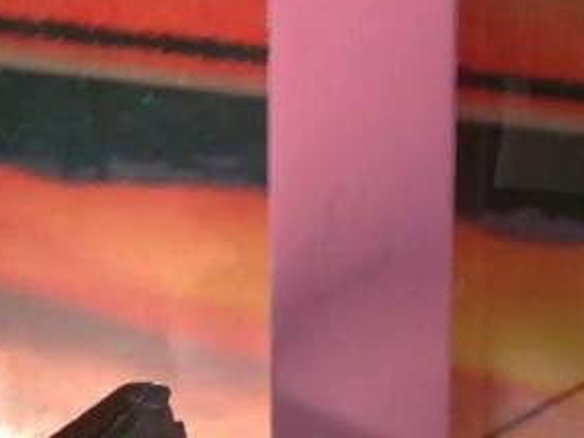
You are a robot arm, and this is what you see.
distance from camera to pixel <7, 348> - 13.8 cm.
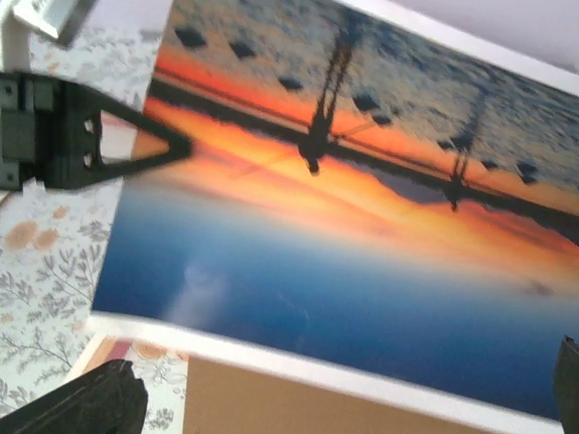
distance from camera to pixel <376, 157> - 31.5 cm.
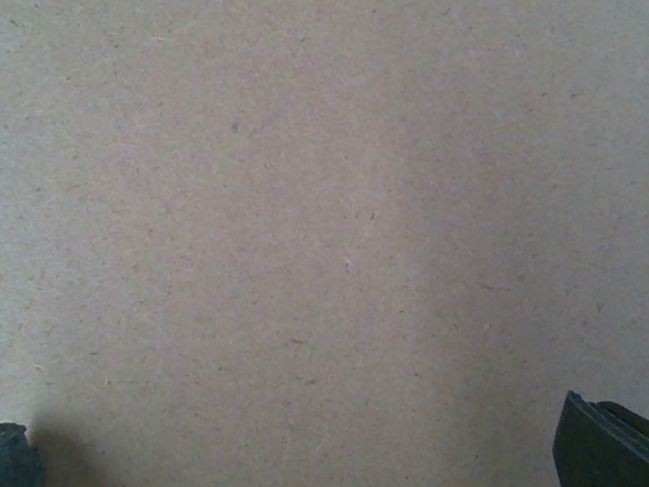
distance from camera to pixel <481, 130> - 12.5 cm.
